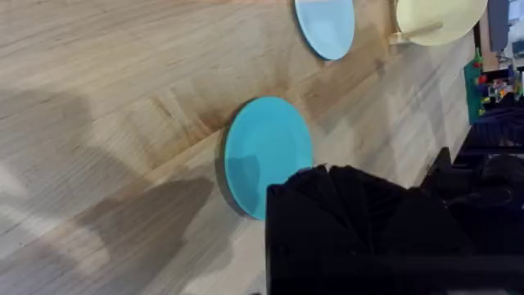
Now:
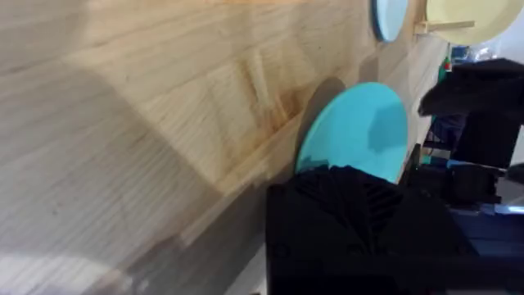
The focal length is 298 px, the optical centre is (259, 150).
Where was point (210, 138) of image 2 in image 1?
[133, 147]
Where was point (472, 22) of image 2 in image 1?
[440, 23]
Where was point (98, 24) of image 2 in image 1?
[44, 92]
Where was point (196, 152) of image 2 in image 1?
[121, 155]
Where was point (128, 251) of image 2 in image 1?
[75, 212]
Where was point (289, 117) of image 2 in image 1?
[213, 130]
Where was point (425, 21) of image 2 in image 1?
[398, 32]
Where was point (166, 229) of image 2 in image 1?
[104, 203]
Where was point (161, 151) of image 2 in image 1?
[93, 154]
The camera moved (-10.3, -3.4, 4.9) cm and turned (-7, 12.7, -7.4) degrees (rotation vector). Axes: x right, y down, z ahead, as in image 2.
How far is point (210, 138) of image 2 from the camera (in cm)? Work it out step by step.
Match in image 1: (133, 147)
Lens distortion: small
Corrected for the turn = (133, 147) rotated by (7, -12.7, 7.4) degrees = (47, 84)
Parallax in x = 47 - 210 = -163 px
Pixels from centre = 47 - 259 = -212 px
Depth = (focal length * move right - pixels from centre * move ahead) / parallax = (298 * (-10.3) - (-212) * 4.9) / (-163) = (-3069.4 - (-1038.8)) / (-163) = -2030.6 / (-163) = 12.5 cm
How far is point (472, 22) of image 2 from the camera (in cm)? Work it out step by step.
Match in image 1: (440, 23)
Lens distortion: small
Corrected for the turn = (440, 23) rotated by (7, -12.7, 7.4) degrees = (382, 14)
Parallax in x = 382 - 472 = -90 px
Pixels from centre = 382 - 259 = 123 px
Depth = (focal length * move right - pixels from centre * move ahead) / parallax = (298 * (-10.3) - 123 * 4.9) / (-90) = (-3069.4 - 602.7) / (-90) = -3672.1 / (-90) = 40.8 cm
